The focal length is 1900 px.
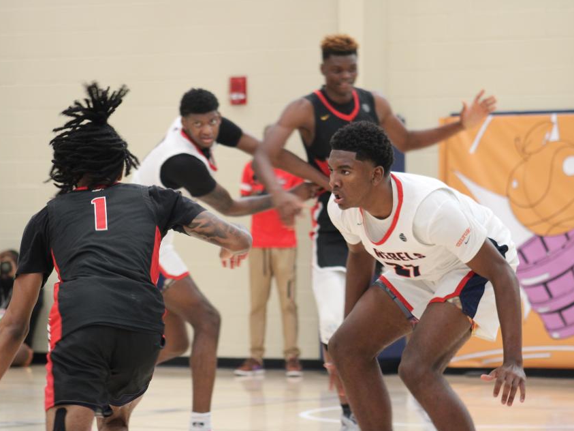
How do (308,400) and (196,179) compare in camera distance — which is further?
(308,400)

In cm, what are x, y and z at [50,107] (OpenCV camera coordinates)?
(-246, -112, 1973)

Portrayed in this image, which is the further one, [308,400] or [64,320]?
[308,400]

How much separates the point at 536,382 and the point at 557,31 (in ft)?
10.7

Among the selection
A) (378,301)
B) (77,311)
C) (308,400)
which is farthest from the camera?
(308,400)

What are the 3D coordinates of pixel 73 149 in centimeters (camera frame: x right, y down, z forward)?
(-78, -24, 694)

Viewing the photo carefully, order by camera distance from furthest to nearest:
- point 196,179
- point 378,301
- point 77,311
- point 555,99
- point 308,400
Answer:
point 555,99 > point 308,400 > point 196,179 > point 378,301 > point 77,311

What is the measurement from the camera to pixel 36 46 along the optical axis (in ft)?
65.1

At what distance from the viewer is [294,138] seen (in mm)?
18281

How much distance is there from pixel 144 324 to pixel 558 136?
10815 mm

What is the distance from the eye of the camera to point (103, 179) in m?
7.01

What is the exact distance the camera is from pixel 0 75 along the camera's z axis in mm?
20027

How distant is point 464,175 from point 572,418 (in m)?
4.91

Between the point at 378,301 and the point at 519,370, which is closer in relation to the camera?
the point at 519,370

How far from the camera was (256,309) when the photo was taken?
1803 centimetres

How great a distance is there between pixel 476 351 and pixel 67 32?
5644 millimetres

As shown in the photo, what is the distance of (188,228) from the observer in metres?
7.07

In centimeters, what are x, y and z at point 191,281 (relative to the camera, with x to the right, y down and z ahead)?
(-54, 37, 1069)

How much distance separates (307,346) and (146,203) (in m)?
11.7

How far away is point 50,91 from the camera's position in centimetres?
1976

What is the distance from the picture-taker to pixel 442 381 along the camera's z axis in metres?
7.72

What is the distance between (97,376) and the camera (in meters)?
6.35

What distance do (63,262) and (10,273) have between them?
12.8 metres
